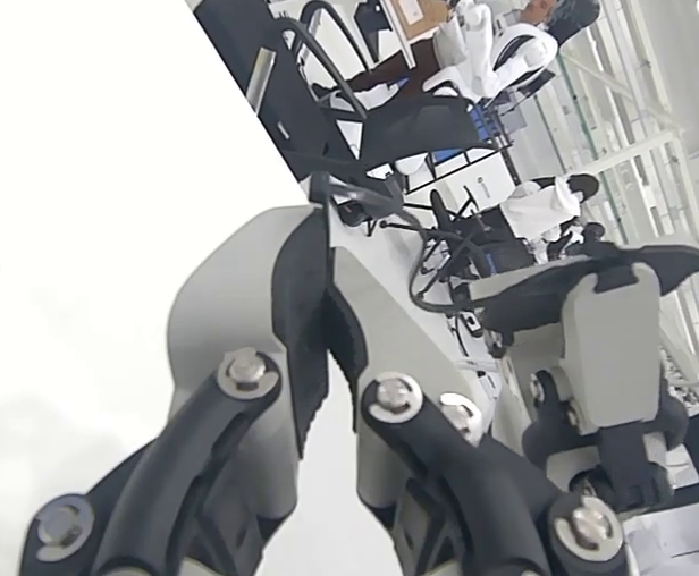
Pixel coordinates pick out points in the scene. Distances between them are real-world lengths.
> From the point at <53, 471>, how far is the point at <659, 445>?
245 millimetres.
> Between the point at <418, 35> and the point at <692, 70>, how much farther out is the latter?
2885 millimetres.
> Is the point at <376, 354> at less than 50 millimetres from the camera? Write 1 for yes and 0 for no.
0
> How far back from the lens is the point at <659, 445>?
158 millimetres.
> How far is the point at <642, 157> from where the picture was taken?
5696 millimetres.
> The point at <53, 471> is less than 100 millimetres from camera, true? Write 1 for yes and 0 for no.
0
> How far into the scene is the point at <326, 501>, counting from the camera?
433 millimetres.
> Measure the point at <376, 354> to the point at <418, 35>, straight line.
2583 millimetres.
